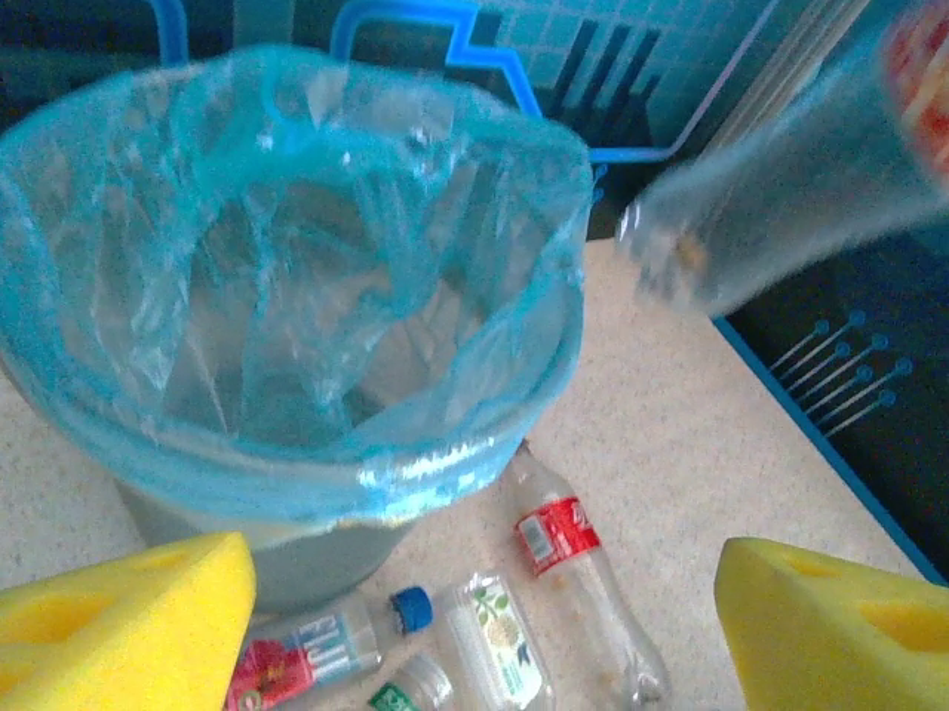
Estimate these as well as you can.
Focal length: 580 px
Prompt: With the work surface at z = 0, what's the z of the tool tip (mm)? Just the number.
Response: 378

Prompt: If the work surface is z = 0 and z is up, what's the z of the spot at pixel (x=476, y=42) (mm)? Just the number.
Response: 264

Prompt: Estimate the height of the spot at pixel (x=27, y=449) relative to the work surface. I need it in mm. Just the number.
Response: 0

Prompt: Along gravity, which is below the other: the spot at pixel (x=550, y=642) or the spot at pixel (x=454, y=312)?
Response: spot at pixel (x=550, y=642)

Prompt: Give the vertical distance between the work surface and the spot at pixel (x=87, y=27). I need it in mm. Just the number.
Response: 252

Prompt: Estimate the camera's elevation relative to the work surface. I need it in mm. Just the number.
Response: 467

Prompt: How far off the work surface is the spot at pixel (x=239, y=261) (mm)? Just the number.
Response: 190

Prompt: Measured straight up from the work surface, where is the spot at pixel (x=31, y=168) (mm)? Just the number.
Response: 286

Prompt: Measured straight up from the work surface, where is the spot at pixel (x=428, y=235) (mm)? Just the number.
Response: 239

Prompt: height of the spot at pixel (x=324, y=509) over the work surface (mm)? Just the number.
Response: 267

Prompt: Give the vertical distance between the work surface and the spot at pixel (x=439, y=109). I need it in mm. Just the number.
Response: 319

